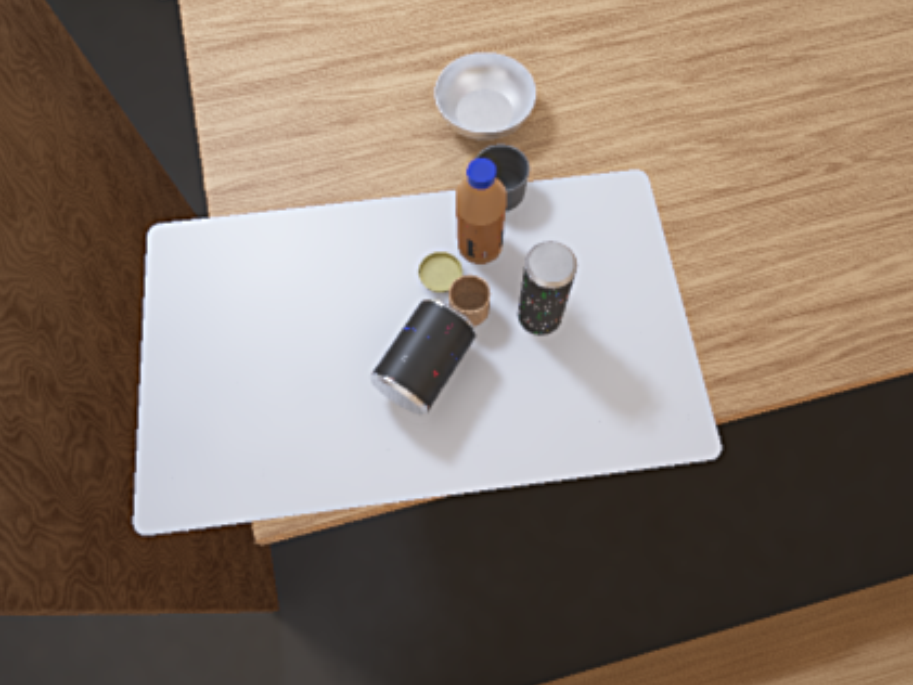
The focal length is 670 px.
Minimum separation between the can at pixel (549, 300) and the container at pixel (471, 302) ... 3.3 cm
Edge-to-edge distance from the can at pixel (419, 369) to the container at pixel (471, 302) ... 1.1 cm
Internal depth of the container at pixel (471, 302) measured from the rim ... 4.0 cm
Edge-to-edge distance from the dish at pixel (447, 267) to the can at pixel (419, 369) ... 3.3 cm
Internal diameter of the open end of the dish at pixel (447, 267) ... 5.1 cm
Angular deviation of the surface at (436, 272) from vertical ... 88 degrees
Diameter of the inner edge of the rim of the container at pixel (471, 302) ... 4.4 cm
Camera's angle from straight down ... 22 degrees
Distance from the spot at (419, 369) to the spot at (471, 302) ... 14.0 cm
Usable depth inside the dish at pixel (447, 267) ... 0.8 cm
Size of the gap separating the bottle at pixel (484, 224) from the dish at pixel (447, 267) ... 0.9 cm
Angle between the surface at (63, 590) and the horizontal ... 90 degrees
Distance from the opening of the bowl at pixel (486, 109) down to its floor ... 3.8 cm
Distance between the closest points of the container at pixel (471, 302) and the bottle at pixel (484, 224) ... 3.6 cm
